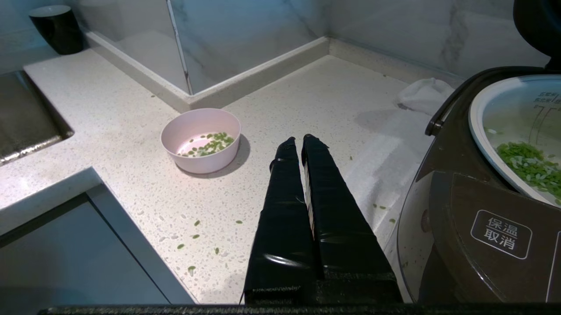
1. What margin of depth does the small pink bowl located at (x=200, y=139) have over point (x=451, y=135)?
Estimated 24.2 cm.
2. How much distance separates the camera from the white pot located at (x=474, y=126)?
I'd say 22.3 cm.
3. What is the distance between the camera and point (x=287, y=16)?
Estimated at 57.6 cm.
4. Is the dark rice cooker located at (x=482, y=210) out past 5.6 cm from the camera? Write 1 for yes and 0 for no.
1
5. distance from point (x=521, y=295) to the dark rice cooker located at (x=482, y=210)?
About 3.8 cm, straight-line.
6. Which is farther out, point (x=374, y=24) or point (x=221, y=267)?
I'd go with point (x=374, y=24).
